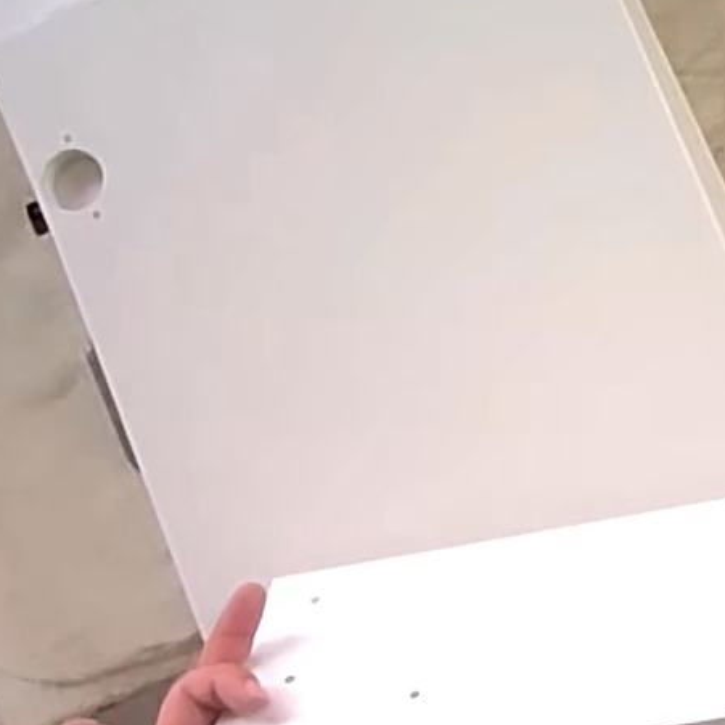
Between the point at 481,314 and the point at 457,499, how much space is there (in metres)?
0.112

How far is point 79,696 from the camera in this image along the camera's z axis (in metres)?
0.643

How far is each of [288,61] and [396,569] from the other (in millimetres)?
297

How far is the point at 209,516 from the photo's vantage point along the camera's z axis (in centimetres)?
57.3

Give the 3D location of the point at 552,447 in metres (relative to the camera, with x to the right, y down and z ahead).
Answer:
(0.114, 0.051, 0.585)

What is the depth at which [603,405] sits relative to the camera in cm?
57.6

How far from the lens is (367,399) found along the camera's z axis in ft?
1.960

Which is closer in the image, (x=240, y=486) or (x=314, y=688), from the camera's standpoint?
(x=314, y=688)

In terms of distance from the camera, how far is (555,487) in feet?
1.907

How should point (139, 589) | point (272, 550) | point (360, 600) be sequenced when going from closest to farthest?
point (360, 600)
point (272, 550)
point (139, 589)

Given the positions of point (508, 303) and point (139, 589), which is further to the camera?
point (139, 589)

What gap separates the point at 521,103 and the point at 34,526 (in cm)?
41.0

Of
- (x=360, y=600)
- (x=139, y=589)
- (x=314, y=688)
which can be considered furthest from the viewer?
(x=139, y=589)

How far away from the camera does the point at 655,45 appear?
57.4 centimetres

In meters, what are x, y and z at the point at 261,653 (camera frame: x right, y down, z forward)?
(-0.047, 0.139, 0.485)

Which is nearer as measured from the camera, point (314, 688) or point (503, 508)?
point (314, 688)

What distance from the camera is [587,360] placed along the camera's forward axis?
0.585m

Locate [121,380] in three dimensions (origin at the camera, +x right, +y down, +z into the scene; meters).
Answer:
(-0.130, 0.011, 0.585)

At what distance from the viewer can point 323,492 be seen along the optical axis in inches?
23.18

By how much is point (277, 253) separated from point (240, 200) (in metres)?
0.036

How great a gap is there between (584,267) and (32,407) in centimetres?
37.0

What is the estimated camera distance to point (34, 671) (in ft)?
2.168

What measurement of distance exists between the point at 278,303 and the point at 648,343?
217 millimetres
